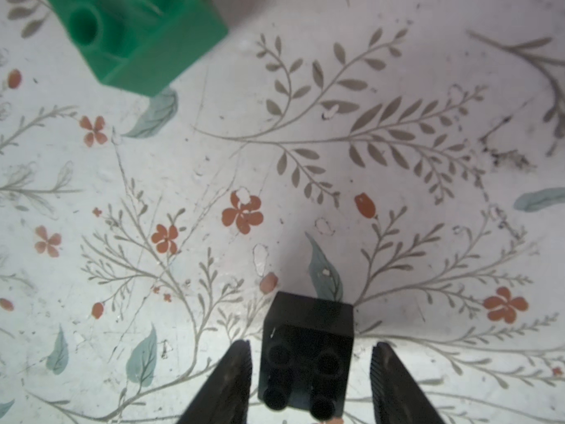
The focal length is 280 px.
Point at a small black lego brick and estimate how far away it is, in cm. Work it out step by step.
Location: (309, 331)
Edge pixels: (262, 350), (349, 363)
Size in the image = √((349 − 262)² + (363 − 350)²) = 88 px
Physical size ≈ 2.9 cm
Distance from the camera = focal length × physical size / size in the image = 280 × 2.9 / 88 = 9.2 cm
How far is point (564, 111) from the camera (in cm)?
9.2
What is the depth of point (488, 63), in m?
0.092
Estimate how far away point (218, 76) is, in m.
0.104
